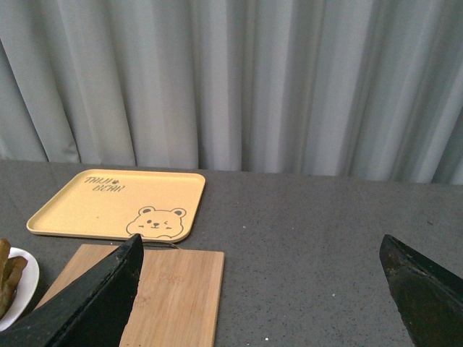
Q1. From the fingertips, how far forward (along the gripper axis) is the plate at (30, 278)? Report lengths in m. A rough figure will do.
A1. about 0.20 m

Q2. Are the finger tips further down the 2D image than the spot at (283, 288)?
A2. no

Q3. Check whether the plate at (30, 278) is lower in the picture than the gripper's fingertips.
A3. yes

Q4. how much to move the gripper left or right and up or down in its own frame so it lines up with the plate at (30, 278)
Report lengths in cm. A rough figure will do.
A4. left: 30 cm, down: 26 cm

